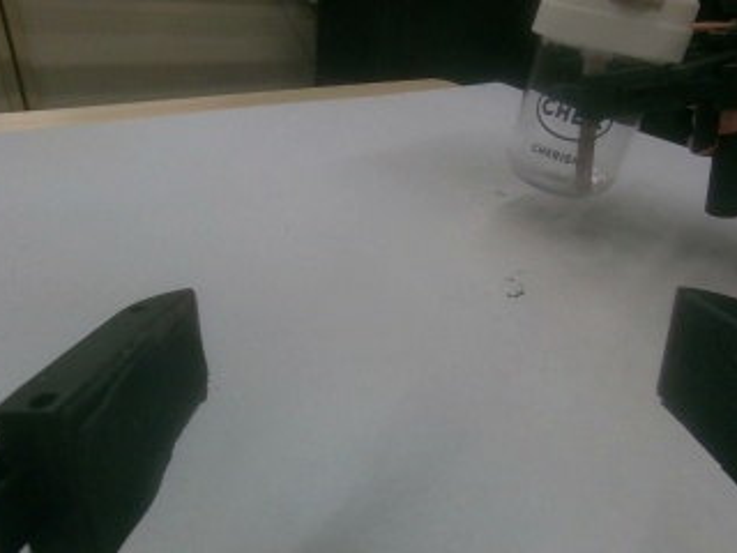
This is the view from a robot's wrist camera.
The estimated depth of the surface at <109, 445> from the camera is 0.063m.
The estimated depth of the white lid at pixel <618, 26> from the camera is 0.244m.
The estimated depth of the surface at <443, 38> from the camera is 1.096m.
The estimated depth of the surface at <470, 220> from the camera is 0.330m.
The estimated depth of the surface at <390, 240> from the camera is 0.292m.
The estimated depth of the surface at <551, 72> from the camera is 0.277m.
